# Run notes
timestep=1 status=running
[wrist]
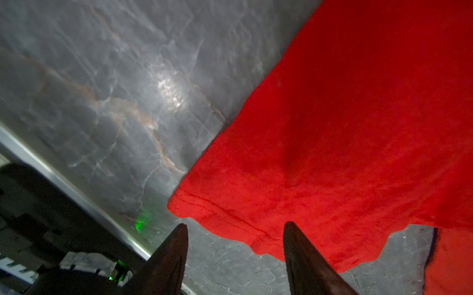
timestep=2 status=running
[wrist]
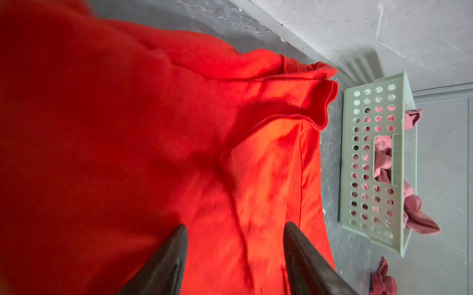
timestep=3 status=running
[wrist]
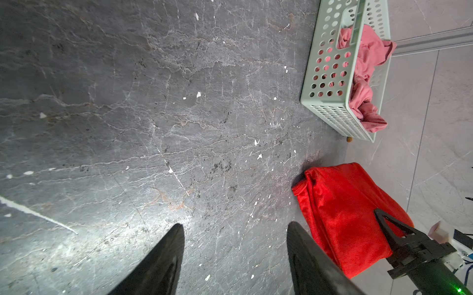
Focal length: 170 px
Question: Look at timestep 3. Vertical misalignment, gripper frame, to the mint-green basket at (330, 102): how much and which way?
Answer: Up by 0.019 metres.

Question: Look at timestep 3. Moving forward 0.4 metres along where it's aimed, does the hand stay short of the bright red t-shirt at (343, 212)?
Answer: Nope.

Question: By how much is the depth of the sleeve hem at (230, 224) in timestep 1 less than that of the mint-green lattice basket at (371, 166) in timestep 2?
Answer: 0.128 metres.

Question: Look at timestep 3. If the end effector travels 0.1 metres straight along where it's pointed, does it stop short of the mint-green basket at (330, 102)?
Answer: Yep.

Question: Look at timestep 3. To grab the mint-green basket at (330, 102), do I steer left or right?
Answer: Right.

